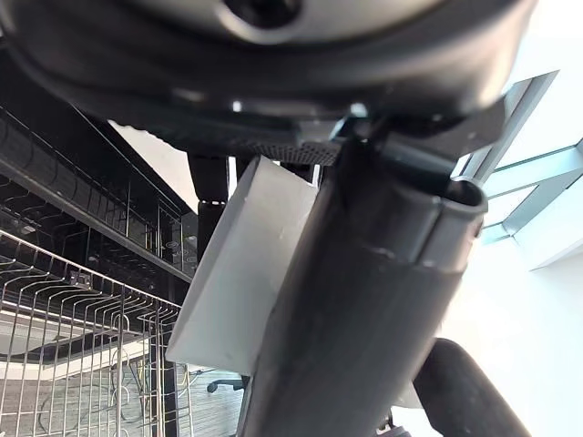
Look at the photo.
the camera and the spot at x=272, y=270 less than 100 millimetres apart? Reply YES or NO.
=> YES
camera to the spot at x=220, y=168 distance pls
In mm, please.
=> 122 millimetres
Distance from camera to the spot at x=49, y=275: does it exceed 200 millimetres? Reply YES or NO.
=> YES
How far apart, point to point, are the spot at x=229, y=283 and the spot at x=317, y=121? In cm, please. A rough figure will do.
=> 5 centimetres
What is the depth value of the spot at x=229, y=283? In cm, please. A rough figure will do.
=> 8 centimetres
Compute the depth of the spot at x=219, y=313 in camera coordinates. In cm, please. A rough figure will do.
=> 8 centimetres
